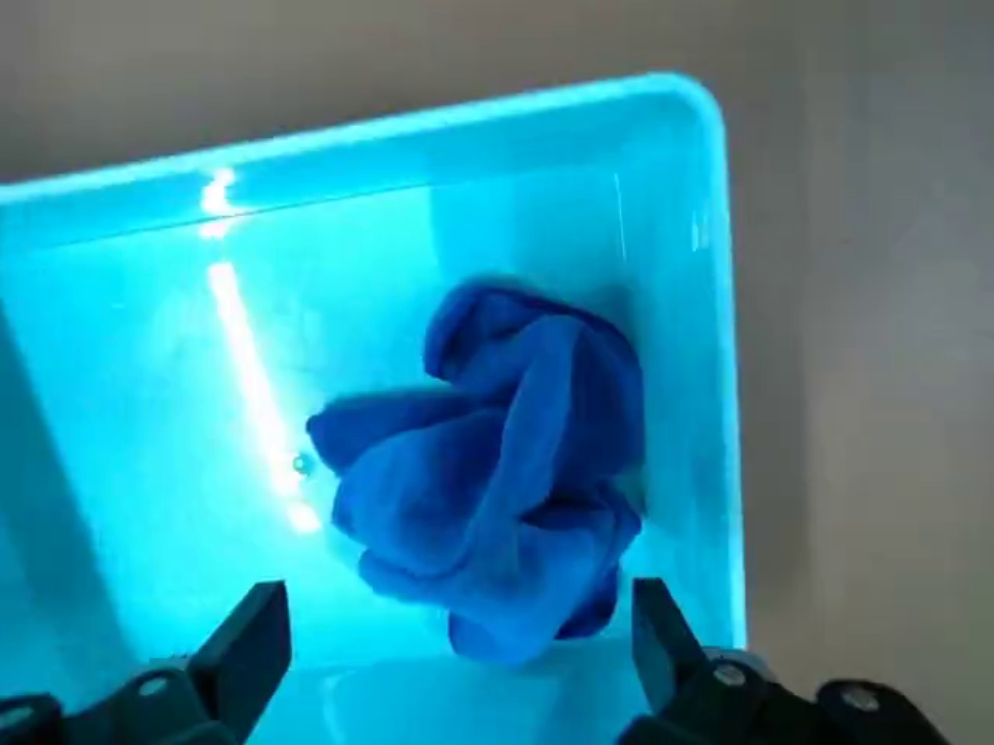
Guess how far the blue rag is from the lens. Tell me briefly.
The blue rag sits 21.2 cm from the camera.
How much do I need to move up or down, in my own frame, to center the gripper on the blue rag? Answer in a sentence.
The up/down offset of the blue rag from the tool axis, in the gripper's own frame, is 0.3 cm up.
